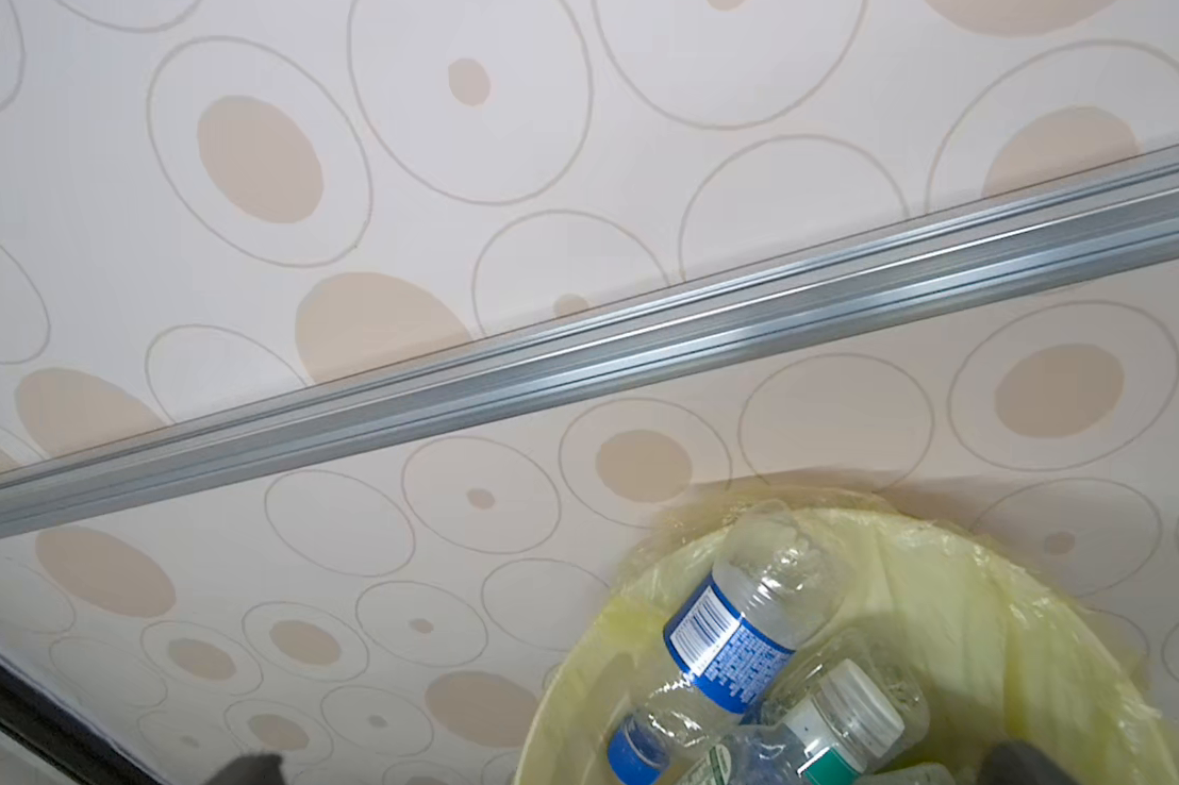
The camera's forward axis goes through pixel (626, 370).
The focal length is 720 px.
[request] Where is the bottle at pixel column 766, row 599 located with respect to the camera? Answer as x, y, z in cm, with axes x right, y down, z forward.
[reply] (6.7, 10.5, 35.9)
